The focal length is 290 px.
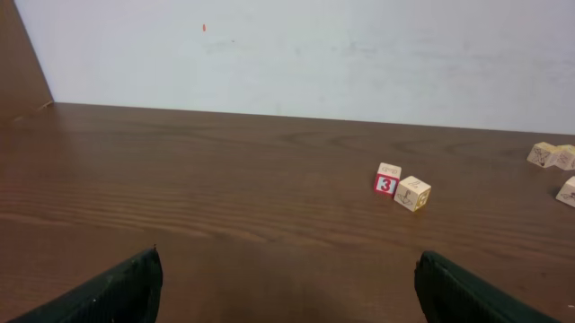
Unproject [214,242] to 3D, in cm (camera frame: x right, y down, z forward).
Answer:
(-8.2, 8.7, 31.6)

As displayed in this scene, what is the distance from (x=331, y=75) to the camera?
0.568 metres

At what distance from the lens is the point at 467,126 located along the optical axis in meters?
0.599

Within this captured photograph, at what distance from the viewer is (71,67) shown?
0.603 m

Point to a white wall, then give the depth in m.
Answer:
[314, 45], 0.544 m

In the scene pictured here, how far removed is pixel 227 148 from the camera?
1.617ft

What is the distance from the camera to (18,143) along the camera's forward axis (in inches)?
18.98

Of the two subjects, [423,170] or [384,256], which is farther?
[423,170]

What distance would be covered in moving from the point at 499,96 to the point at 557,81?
97 millimetres

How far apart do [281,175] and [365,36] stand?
1.006 ft

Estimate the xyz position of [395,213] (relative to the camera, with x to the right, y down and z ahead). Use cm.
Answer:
(13.3, 6.5, 36.6)

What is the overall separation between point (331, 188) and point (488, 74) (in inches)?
15.75

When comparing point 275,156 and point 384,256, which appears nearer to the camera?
point 384,256

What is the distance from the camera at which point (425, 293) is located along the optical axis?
0.291 ft

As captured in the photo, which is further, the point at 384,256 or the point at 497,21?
the point at 497,21

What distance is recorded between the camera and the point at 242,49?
0.558 meters

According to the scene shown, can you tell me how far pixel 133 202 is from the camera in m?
0.367

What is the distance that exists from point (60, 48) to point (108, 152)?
298mm
